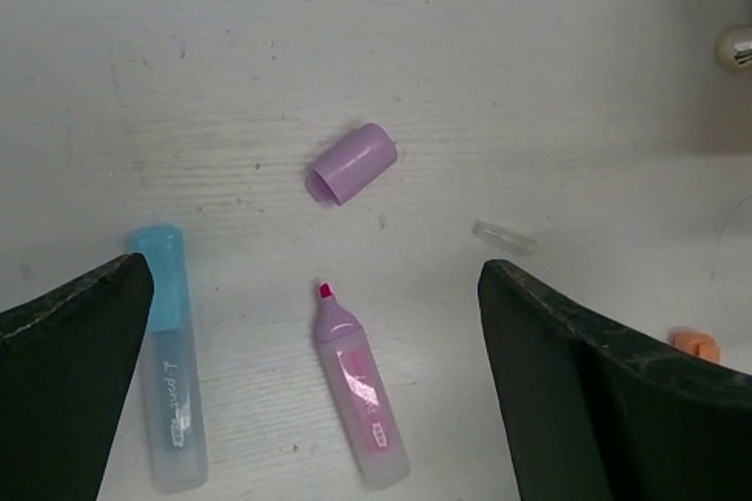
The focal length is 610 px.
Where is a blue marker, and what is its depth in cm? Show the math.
Pixel: (168, 383)
Edge pixels: (153, 225), (181, 490)
Span in the image = √((181 - 153)² + (490 - 225)²) = 266 px
True span ≈ 12.3 cm
Depth = focal length · true span / span in the image = 610 · 12.3 / 266 = 28.2 cm
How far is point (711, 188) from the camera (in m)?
0.369
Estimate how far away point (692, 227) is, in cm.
36.4
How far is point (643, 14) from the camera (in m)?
0.360
